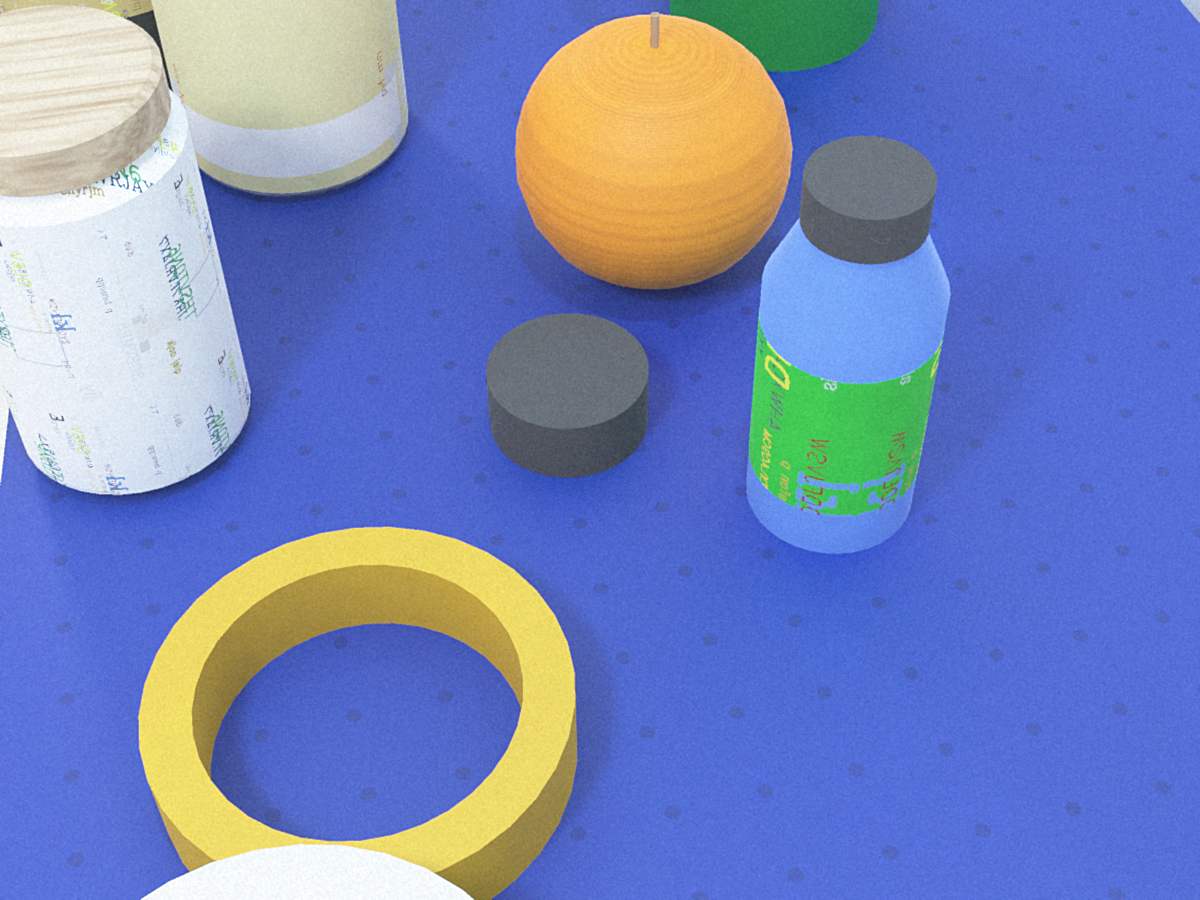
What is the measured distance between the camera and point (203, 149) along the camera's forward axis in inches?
21.46

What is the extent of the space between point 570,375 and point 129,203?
12.9cm

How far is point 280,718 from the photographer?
419 millimetres

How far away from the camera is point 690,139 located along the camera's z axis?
0.467m

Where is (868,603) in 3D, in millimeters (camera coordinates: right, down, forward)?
(69, 39, 440)

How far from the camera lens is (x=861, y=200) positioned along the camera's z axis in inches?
15.00

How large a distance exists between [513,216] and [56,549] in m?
0.178

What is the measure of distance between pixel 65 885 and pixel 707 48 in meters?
0.275

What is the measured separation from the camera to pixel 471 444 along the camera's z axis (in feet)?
1.571

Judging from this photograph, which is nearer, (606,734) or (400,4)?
(606,734)

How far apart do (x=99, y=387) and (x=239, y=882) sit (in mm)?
148

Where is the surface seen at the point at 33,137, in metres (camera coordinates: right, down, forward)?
(-0.126, -0.069, 0.381)

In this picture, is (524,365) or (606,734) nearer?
(606,734)

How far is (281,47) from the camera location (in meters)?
0.506

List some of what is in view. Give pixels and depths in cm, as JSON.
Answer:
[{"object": "cap", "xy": [568, 394], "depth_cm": 46.3}]

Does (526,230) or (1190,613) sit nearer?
(1190,613)

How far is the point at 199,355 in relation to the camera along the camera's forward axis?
44.3cm

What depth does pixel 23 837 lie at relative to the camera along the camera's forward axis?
1.304 ft
